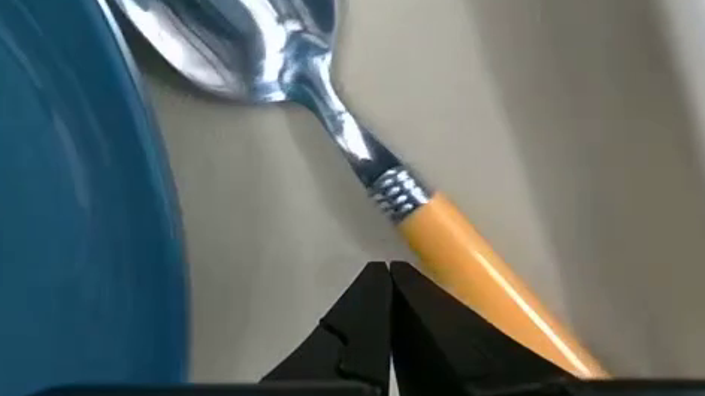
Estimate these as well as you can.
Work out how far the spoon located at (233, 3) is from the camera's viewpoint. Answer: 11.0 centimeters
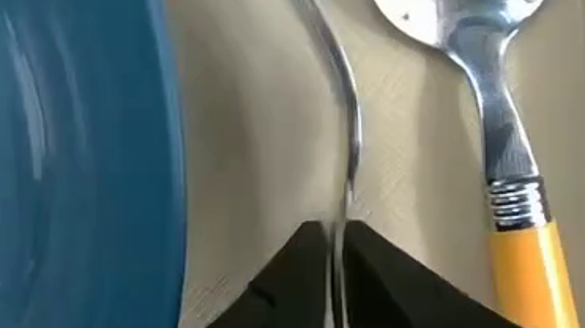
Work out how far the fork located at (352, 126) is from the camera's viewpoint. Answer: 11.0 centimeters
